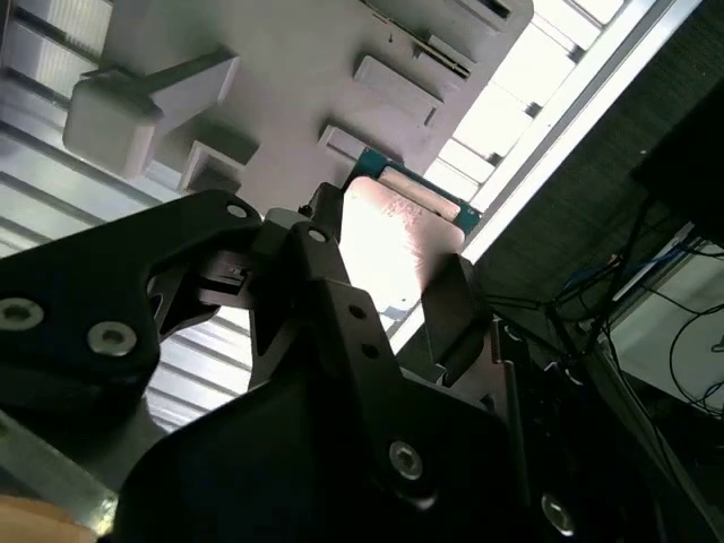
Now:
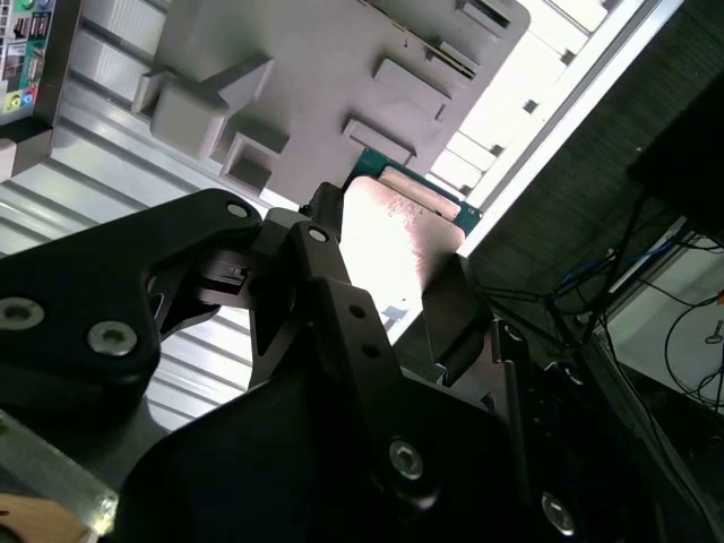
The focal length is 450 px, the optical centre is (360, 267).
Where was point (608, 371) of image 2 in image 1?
[611, 383]
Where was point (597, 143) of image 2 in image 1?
[601, 145]
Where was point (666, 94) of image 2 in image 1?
[672, 95]
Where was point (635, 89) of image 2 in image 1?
[639, 90]
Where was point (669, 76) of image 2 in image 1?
[675, 76]
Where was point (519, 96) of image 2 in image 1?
[521, 98]
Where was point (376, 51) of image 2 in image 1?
[356, 47]
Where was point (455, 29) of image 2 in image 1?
[447, 21]
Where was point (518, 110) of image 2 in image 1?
[520, 114]
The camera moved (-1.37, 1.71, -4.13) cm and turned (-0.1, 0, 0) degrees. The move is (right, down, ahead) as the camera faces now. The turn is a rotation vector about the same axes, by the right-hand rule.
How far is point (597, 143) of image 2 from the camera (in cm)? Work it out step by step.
In image 1: (601, 145)
Lens distortion: small
Corrected for the turn = (601, 145) rotated by (0.1, 0, 0) degrees = (601, 144)
Shift in x = 601 − 597 = 4 px, too small to triangulate
Depth by eye ≈ 117.4 cm
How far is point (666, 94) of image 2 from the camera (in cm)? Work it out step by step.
In image 1: (672, 95)
Lens distortion: small
Corrected for the turn = (672, 95) rotated by (0.1, 0, 0) degrees = (672, 94)
Shift in x = 672 − 666 = 6 px, too small to triangulate
Depth by eye ≈ 110.5 cm
